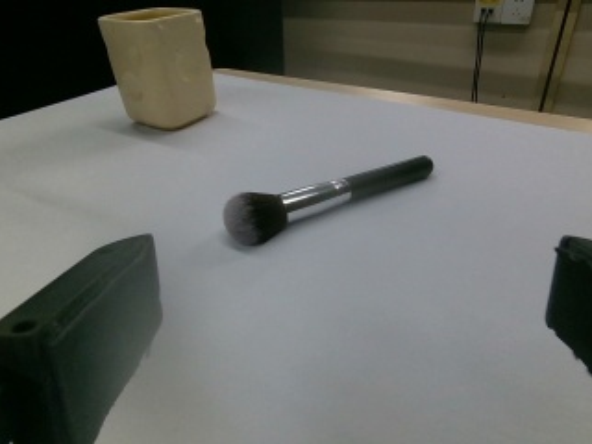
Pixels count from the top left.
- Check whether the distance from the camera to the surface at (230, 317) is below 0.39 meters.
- Yes.
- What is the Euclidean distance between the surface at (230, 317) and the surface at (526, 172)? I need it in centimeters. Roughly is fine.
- About 25 centimeters.
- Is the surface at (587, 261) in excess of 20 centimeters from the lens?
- No.
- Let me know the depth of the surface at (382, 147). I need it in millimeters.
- It's about 364 millimeters away.
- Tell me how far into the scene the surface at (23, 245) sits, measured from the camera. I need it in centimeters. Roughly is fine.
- I'd estimate 28 centimeters.
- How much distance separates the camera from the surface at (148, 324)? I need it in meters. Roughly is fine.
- Somewhere near 0.08 meters.
